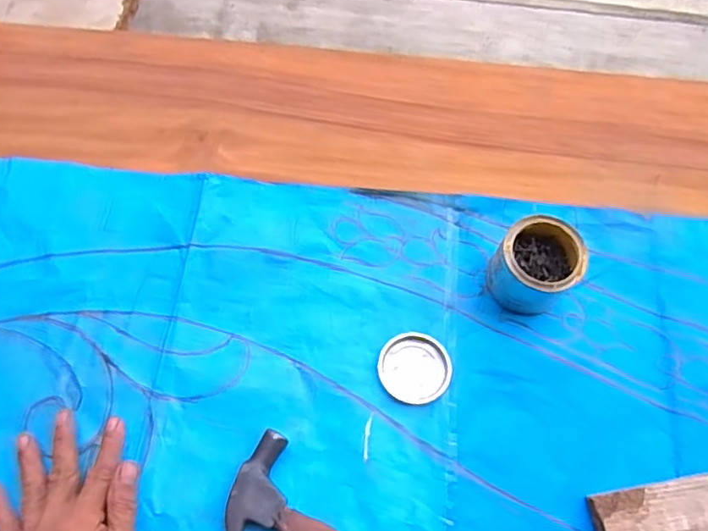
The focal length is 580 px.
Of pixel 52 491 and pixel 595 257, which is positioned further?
pixel 595 257

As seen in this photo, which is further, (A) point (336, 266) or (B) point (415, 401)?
(A) point (336, 266)

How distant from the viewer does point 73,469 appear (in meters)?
0.457

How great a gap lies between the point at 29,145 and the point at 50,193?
0.280ft

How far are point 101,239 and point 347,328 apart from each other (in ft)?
0.849

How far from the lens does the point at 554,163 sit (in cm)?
62.4

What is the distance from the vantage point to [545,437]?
49.8 cm

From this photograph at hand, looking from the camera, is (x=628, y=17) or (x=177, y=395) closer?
(x=177, y=395)

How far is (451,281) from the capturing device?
563mm

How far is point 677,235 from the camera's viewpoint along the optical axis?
1.937ft

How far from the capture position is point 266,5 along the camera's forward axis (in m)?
2.128

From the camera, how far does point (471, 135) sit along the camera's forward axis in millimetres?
633

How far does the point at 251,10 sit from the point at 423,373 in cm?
193.4

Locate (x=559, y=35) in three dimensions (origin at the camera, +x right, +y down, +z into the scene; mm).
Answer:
(703, -785, 2068)

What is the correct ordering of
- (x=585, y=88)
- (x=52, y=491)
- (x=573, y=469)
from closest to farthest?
1. (x=52, y=491)
2. (x=573, y=469)
3. (x=585, y=88)

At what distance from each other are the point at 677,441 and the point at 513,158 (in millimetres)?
313

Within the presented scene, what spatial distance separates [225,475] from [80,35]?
1.728 feet

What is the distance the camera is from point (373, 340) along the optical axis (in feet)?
1.737

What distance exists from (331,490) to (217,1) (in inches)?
80.62

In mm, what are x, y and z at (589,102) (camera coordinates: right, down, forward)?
(254, -175, 649)

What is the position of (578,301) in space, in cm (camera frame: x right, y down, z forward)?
(21.2, 3.6, 55.5)

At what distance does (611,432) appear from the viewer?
50.7cm

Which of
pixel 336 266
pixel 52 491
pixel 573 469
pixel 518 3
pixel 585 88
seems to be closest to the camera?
pixel 52 491
